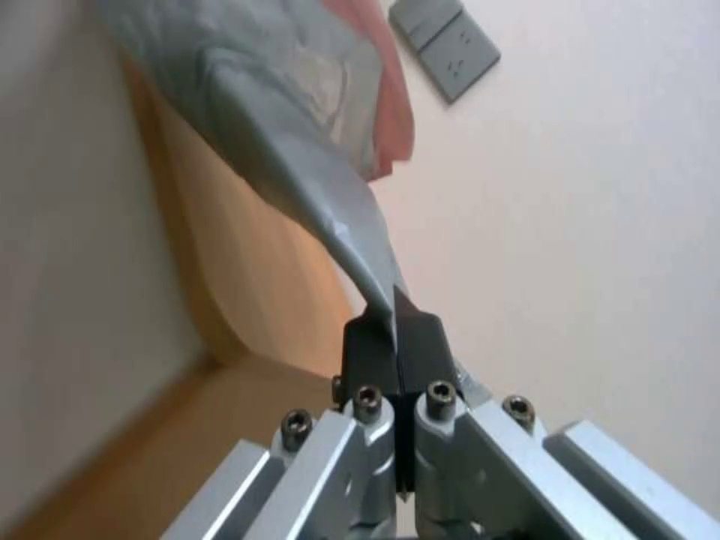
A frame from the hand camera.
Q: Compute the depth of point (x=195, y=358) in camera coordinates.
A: 0.171 m
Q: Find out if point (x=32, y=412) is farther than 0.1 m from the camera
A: yep
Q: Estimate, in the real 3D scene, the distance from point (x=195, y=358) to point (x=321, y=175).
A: 0.098 m
